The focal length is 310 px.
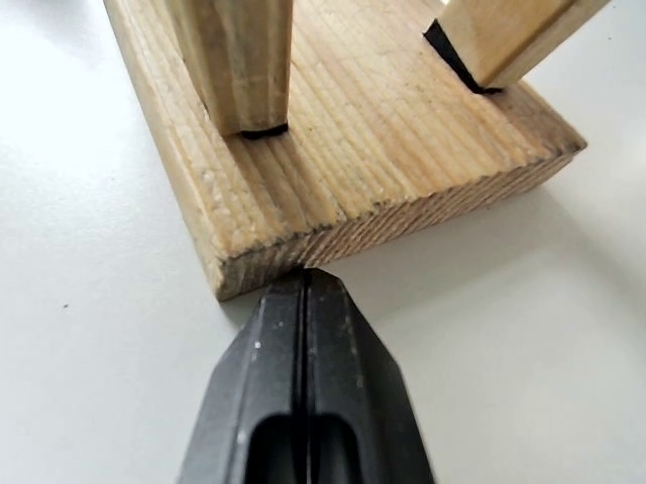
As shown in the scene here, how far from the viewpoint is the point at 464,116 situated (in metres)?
0.106

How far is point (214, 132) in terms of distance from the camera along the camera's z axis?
3.28 inches

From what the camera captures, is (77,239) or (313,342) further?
(77,239)

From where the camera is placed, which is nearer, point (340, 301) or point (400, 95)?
point (340, 301)

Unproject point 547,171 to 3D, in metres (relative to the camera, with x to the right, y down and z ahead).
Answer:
(0.092, -0.034, 0.121)

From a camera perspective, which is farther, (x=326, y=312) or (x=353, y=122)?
(x=353, y=122)

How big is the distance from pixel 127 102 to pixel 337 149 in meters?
0.087

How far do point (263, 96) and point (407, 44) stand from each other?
0.080 m

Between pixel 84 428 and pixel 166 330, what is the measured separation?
28mm

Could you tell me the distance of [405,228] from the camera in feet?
0.341

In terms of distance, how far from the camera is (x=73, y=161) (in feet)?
0.333

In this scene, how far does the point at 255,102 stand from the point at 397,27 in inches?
3.47

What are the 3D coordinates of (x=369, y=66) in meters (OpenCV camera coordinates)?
(0.020, -0.069, 0.110)

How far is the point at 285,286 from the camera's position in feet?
0.262

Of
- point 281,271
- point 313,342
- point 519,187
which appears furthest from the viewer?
point 519,187

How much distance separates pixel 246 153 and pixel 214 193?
1.5 centimetres

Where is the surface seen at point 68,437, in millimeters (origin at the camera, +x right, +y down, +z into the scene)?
(-58, 42, 72)

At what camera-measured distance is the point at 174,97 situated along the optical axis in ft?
0.291

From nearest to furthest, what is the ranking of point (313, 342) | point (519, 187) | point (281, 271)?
point (313, 342) < point (281, 271) < point (519, 187)

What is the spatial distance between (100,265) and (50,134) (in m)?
0.055

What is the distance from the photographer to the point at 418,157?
93 millimetres

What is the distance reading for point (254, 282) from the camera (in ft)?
0.286

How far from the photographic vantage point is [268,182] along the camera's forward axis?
79mm
